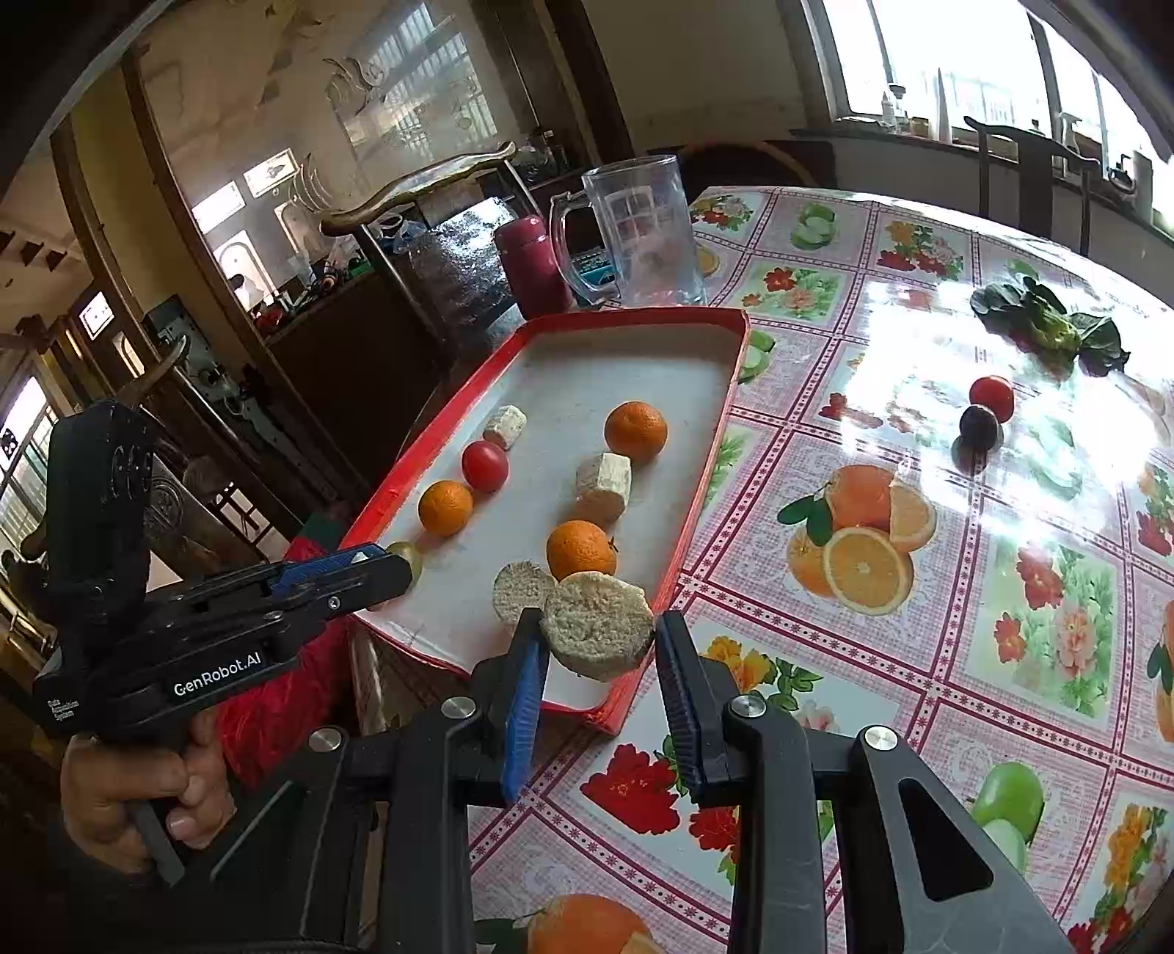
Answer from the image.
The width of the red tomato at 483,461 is 0.03 m.
